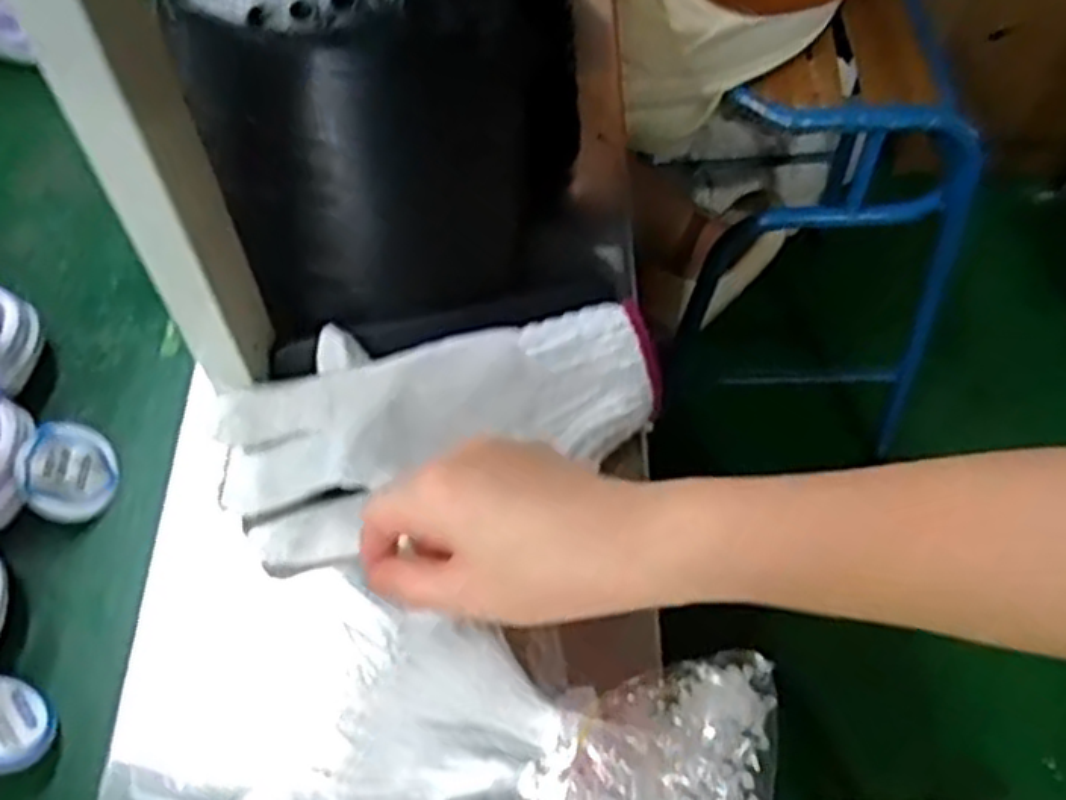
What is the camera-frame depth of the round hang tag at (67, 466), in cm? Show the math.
Edge pixels: (14, 472), (120, 472)
Physical span across the view ~ 5.4 cm
Apparent span = 120 - 14 = 106 px
Focal length ~ 980 px
Distance = focal length * physical span / apparent span = 980 * 5.4 / 106 = 49.9 cm
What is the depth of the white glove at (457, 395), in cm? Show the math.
Edge pixels: (221, 503), (643, 325)
Physical span across the view ~ 21.6 cm
Apparent span = sqrt((643 - 221)**2 + (503 - 325)**2) = 458 px
Distance = focal length * physical span / apparent span = 980 * 21.6 / 458 = 46.2 cm
